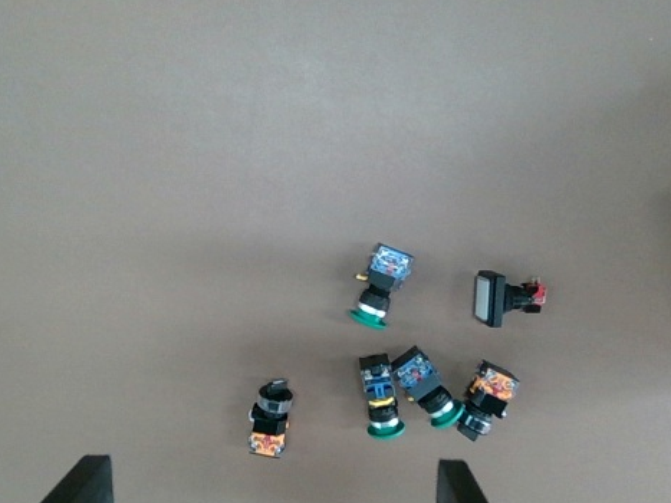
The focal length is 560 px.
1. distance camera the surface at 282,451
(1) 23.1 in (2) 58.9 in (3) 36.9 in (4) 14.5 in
1
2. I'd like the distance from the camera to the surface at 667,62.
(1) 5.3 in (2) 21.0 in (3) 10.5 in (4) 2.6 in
2
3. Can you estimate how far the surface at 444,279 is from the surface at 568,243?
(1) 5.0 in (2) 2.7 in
1
